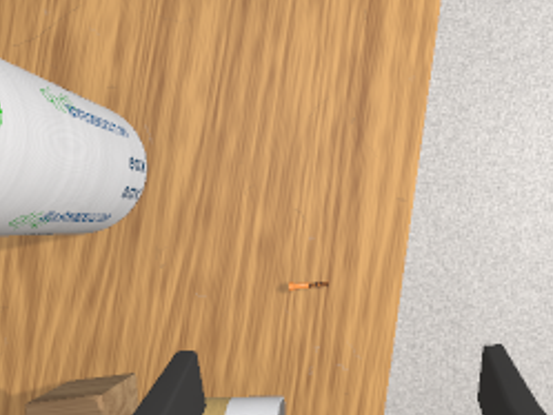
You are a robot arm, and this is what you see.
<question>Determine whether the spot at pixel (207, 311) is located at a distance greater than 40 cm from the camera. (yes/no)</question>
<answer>No</answer>
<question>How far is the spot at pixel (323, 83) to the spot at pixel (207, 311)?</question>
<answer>Approximately 13.3 cm</answer>
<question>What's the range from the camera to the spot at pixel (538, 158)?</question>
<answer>Approximately 80.6 cm</answer>
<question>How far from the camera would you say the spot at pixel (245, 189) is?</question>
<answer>Approximately 24.8 cm</answer>
